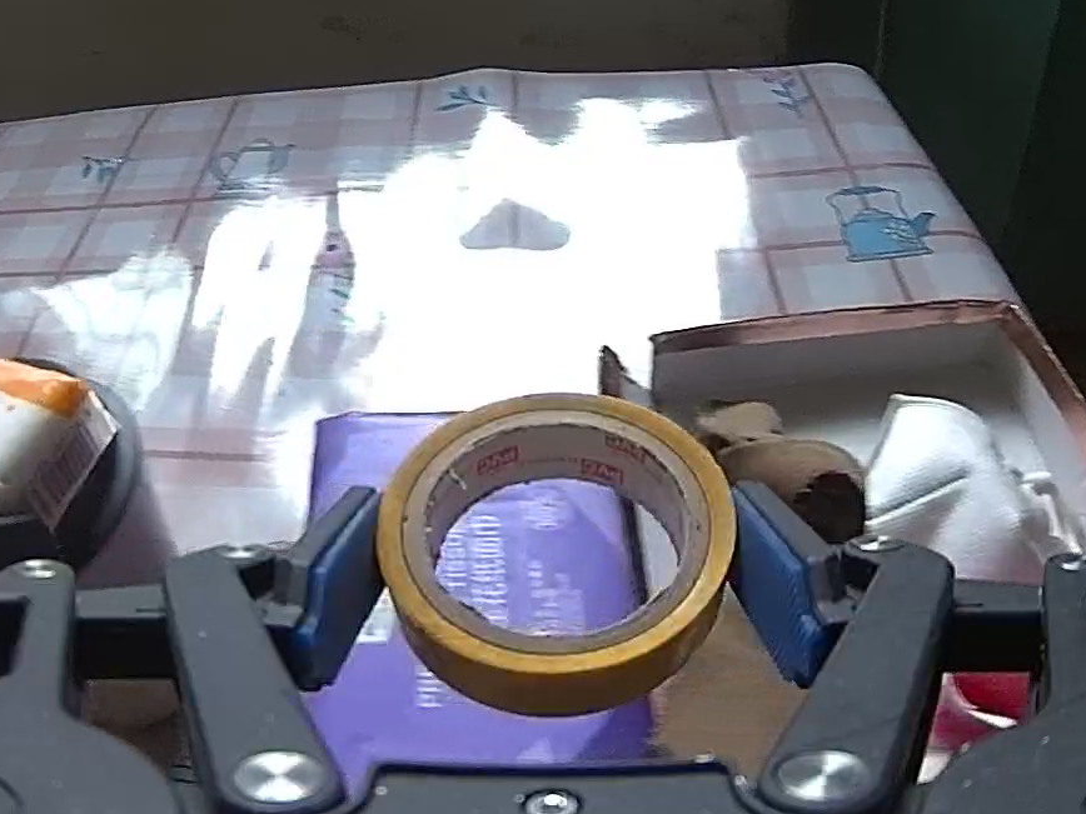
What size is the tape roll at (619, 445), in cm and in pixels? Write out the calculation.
Actual size: about 4.9 cm
Opposite edges: (378, 555), (732, 555)
Size in pixels = 732 - 378 = 354 px
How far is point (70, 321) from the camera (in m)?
0.451
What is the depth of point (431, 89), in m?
0.622
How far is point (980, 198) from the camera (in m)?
0.823
